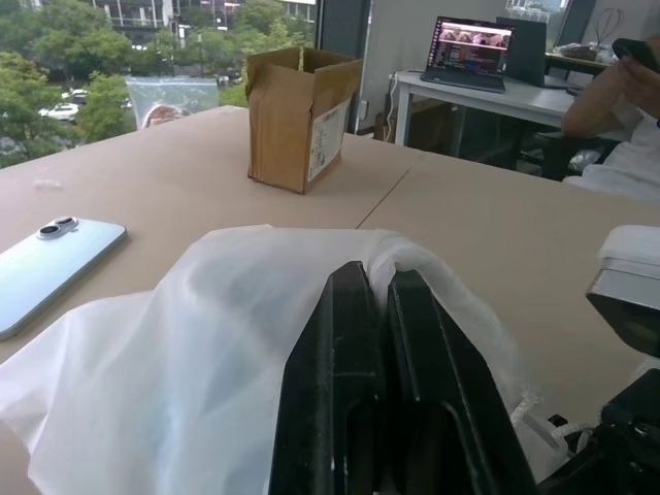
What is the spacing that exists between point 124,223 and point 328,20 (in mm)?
880

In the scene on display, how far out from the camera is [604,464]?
13.1cm

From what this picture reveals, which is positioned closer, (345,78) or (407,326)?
(407,326)

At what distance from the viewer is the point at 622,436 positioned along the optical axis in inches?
5.07

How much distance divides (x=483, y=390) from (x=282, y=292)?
0.188 ft

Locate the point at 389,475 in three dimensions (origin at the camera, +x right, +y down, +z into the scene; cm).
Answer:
(1.0, 3.6, 6.5)

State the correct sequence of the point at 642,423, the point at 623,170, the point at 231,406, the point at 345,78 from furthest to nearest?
the point at 623,170 > the point at 345,78 > the point at 642,423 > the point at 231,406

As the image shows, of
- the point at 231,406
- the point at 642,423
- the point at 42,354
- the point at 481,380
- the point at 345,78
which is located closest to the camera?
the point at 481,380

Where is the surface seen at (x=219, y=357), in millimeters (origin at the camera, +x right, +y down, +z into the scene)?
(-26, 26, 98)

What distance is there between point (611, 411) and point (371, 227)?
1.007 ft

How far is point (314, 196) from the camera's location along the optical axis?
47.1cm

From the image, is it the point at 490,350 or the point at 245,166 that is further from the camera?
the point at 245,166

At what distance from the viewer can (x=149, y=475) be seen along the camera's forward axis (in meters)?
0.100

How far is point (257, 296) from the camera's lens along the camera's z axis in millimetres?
107

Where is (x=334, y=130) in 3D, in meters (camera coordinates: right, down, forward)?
(0.009, -0.152, 0.505)

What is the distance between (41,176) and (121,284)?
24.6cm

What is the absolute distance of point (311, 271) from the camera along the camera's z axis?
0.107m

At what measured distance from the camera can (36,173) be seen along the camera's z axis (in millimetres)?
463

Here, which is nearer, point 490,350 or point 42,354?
point 490,350

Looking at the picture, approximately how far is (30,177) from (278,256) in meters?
0.472

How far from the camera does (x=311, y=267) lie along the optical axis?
4.26 inches

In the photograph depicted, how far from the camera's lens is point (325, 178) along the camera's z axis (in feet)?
1.709
